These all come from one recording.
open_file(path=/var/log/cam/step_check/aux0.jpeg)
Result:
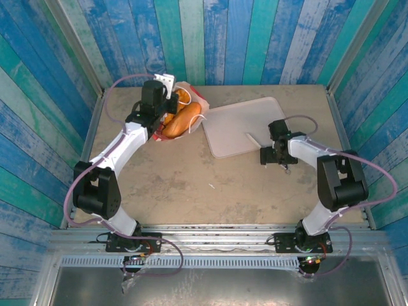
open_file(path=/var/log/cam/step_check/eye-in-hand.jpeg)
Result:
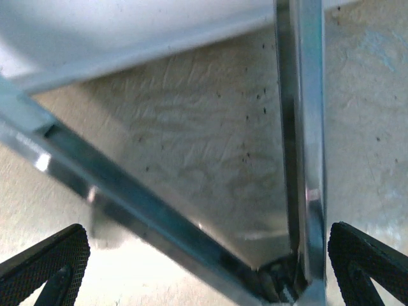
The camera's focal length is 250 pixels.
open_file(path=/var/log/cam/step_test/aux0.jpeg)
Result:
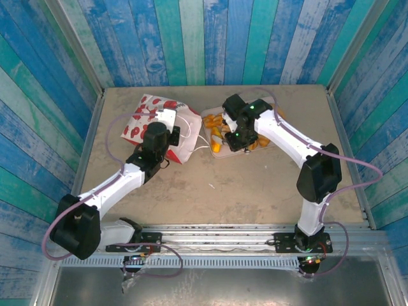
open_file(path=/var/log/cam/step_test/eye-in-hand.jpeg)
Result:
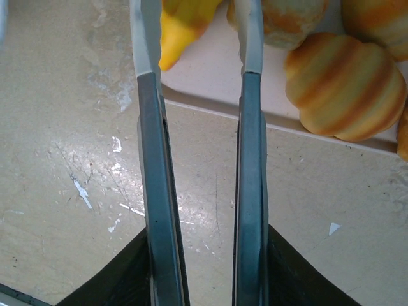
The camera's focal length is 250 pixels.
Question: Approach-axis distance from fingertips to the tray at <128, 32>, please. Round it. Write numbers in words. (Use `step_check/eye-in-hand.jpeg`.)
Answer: one inch

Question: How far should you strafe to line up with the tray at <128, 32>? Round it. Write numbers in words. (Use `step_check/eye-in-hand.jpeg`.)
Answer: left one inch

